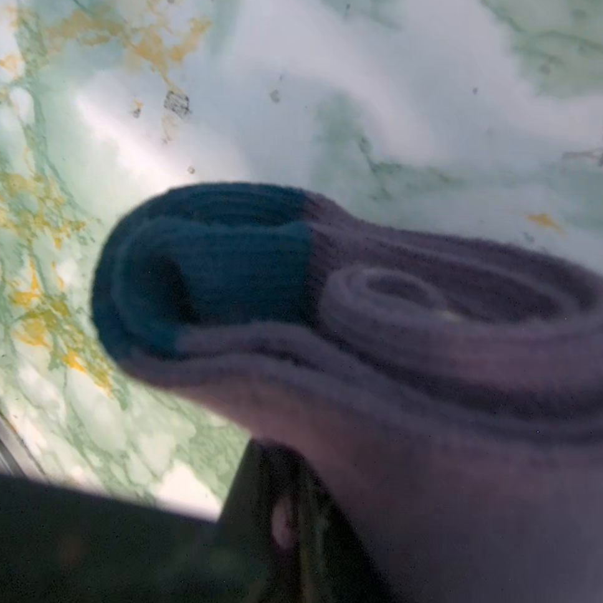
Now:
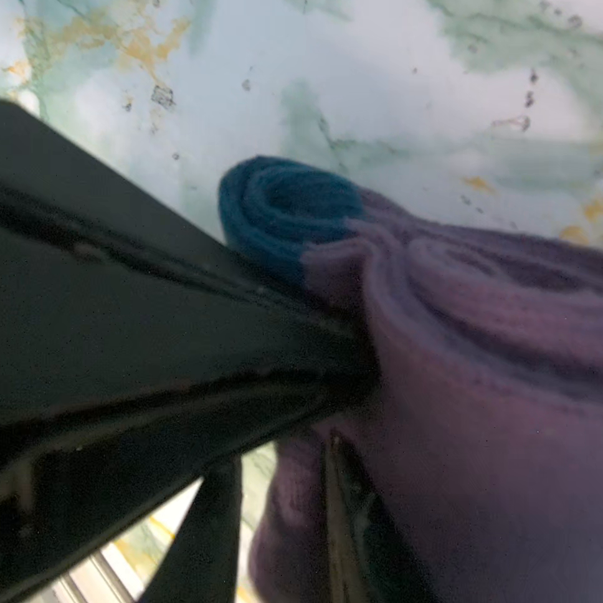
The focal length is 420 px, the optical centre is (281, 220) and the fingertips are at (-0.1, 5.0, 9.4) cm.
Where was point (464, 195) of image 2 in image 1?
[526, 232]
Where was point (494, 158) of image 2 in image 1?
[563, 194]
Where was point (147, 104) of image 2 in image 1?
[159, 111]
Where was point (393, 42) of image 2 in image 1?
[450, 58]
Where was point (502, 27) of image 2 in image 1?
[581, 47]
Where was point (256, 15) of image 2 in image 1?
[289, 19]
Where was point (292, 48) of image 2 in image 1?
[330, 57]
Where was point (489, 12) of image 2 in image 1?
[567, 29]
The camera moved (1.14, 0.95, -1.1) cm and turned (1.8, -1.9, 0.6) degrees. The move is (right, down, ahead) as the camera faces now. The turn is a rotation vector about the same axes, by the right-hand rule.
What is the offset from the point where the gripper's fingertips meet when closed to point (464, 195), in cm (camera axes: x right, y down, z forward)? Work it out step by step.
Same point in image 1: (526, 232)
Lens distortion: small
Corrected for the turn = (526, 232) rotated by (-1.8, 1.9, -0.6) degrees = (546, 243)
Parallax in x = 546 − 464 = 82 px
Pixels from centre = 546 − 281 = 265 px
Depth = (focal length × move right − pixels from centre × move ahead) ÷ parallax = (420 × 1.14 − 265 × (-1.1)) ÷ 82 = (478.8 − (-291.5)) ÷ 82 = 770.3 ÷ 82 = 9.4 cm
Right of the camera = (x − centre x) × depth ÷ focal length = (464 − 281) × 9.4 ÷ 420 = 4.1 cm
Down from the camera = (y − centre y) × depth ÷ focal length = (195 − 220) × 9.4 ÷ 420 = -0.6 cm
From the fingertips = (right, down, depth) − fingertips = (4.1, -0.6, 9.4) − (-0.1, 5.0, 9.4) = (4.2, -5.6, 0.0) cm
Between the fingers? no
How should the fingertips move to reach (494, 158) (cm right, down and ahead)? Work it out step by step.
Same point in image 1: (563, 194)
Lens distortion: small
Corrected for the turn = (563, 194) rotated by (-1.8, 1.9, -0.6) degrees = (583, 204)
Parallax in x = 583 − 494 = 89 px
Pixels from centre = 583 − 281 = 302 px
Depth = (focal length × move right − pixels from centre × move ahead) ÷ parallax = (420 × 1.14 − 302 × (-1.1)) ÷ 89 = (478.8 − (-332.2)) ÷ 89 = 811 ÷ 89 = 9.1 cm
Right of the camera = (x − centre x) × depth ÷ focal length = (494 − 281) × 9.1 ÷ 420 = 4.6 cm
Down from the camera = (y − centre y) × depth ÷ focal length = (158 − 220) × 9.1 ÷ 420 = -1.3 cm
From the fingertips = (right, down, depth) − fingertips = (4.6, -1.3, 9.1) − (-0.1, 5.0, 9.4) = (4.7, -6.3, -0.3) cm
Between the fingers? no
